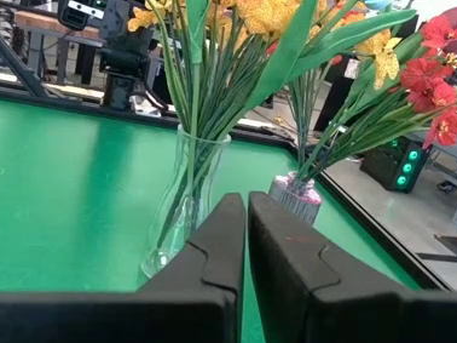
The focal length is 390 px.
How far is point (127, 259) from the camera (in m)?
0.38
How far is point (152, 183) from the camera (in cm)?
53.6
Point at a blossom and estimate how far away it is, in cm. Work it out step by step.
Position in the image: (446, 127)
Edges: (440, 116), (444, 145)
Apparent size = sqrt((444 - 440)^2 + (145 - 116)^2) = 29 px
Actual size ≈ 2.5 cm
Depth = focal length * actual size / apparent size = 390 * 2.5 / 29 = 33.6 cm
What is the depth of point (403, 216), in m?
2.81
